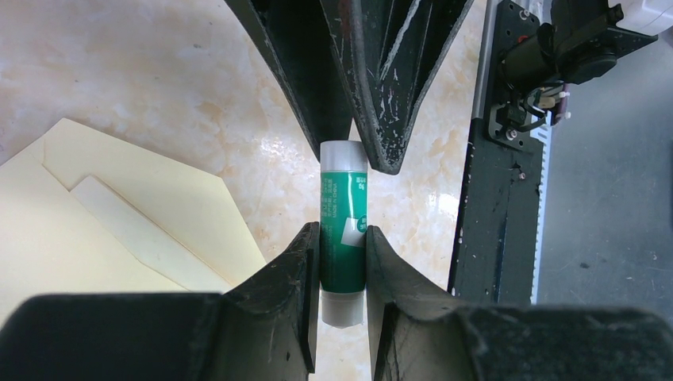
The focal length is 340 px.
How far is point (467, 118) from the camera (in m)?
0.41
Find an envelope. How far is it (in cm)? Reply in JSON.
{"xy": [95, 254], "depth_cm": 24.7}
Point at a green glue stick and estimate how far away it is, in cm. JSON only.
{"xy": [343, 208], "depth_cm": 13.3}
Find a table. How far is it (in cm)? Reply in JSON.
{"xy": [159, 71], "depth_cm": 27.9}
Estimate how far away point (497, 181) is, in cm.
41.1
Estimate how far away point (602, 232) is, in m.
0.48
